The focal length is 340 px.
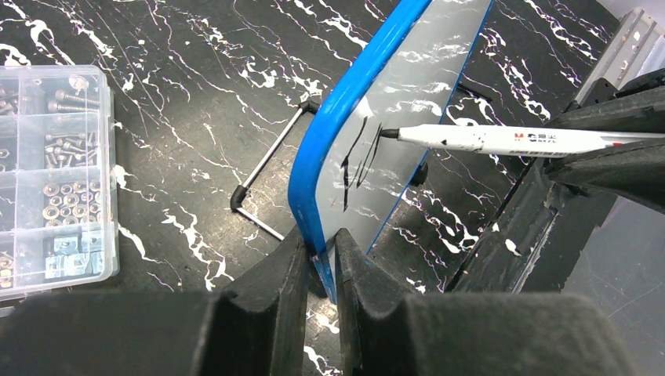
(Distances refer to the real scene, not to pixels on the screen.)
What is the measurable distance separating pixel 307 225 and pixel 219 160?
0.949 feet

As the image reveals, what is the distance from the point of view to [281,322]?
0.062 m

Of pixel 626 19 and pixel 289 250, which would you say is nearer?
pixel 289 250

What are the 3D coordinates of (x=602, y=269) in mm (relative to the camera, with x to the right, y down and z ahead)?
(367, 103, 445)

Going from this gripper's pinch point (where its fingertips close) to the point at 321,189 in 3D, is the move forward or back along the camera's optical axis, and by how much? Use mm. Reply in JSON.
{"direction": "back", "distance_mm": 57}

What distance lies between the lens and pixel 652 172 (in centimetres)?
11.5

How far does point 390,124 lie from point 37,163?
0.325 meters

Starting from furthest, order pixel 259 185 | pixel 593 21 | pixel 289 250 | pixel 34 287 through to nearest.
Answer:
pixel 593 21 > pixel 259 185 > pixel 34 287 > pixel 289 250

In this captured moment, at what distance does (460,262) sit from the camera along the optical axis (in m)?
0.402

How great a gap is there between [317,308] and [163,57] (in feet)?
1.067

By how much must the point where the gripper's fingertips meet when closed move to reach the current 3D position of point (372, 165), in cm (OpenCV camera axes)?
(2.1, -2.8, -1.6)

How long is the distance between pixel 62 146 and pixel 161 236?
0.389 ft

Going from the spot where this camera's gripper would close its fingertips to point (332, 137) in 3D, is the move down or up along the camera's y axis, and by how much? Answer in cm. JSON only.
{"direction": "up", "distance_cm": 2.9}

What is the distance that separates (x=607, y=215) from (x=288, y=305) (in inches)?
22.15

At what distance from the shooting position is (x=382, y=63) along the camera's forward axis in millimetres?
77

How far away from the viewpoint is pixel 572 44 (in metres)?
0.534

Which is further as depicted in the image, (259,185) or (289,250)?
(259,185)

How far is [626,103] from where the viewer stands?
0.116 metres

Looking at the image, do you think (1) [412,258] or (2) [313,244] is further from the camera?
(1) [412,258]

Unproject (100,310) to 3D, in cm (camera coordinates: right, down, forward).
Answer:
(-2.2, 1.2, 3.3)

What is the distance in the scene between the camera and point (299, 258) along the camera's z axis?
106mm

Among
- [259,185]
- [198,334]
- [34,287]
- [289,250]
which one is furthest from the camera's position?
[259,185]

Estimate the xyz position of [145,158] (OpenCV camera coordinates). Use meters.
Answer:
(-0.187, -0.034, 0.349)

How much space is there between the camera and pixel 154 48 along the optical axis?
0.379 m

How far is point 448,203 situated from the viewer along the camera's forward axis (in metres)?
0.416

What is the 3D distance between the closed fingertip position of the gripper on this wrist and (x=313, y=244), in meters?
0.033

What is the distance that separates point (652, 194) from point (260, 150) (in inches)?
12.71
